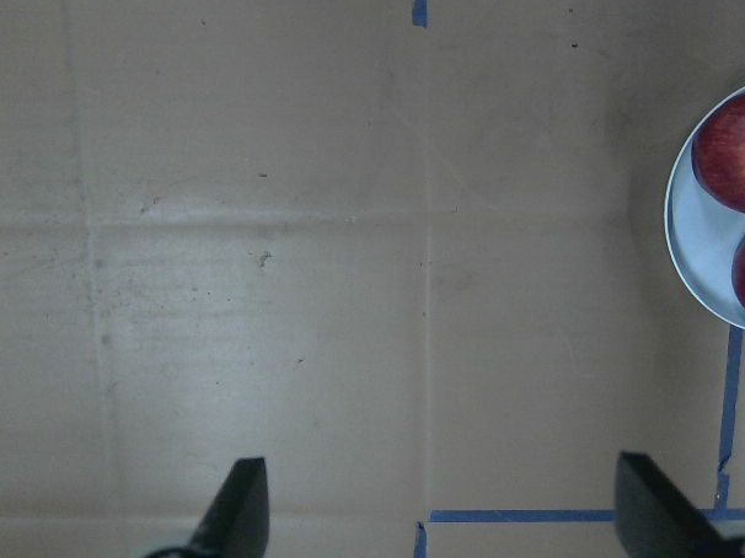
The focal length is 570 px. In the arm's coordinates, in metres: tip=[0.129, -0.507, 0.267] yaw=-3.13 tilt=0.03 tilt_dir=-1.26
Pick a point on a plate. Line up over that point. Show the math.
Plate: at (689, 252)
Going straight down, the gripper lands at: (417, 313)
Error right in the picture ≈ 0.196 m
Error up in the picture ≈ 0.043 m
Picture right, in the arm's axes = (cos(yaw), sin(yaw)) = (cos(-3.13), sin(-3.13)) = (-1.000, -0.012)
Picture up, in the arm's axes = (-sin(yaw), cos(yaw)) = (0.012, -1.000)
Move = error right * picture right + error up * picture up = 0.196 * (-1.000, -0.012) + 0.043 * (0.012, -1.000) = (-0.195, -0.045) m
Target = tip + move = (0.129, -0.507) + (-0.195, -0.045) = (-0.066, -0.552) m
Length of the move = sqrt((-0.195)^2 + (-0.045)^2) = 0.200 m
Lined up before moving (within 0.02 m)? 0.200 >= 0.02, so no
